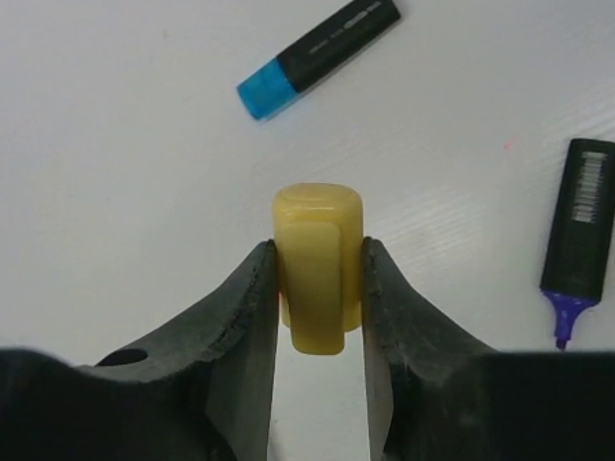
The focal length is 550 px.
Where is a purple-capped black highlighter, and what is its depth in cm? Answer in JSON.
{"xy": [575, 266], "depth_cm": 24.7}
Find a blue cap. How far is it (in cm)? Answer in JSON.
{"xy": [266, 91], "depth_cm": 31.6}
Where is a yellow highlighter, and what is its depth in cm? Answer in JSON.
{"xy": [318, 218], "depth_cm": 13.1}
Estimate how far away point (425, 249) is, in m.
0.289
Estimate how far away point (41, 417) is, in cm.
3.5
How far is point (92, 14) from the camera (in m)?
0.396
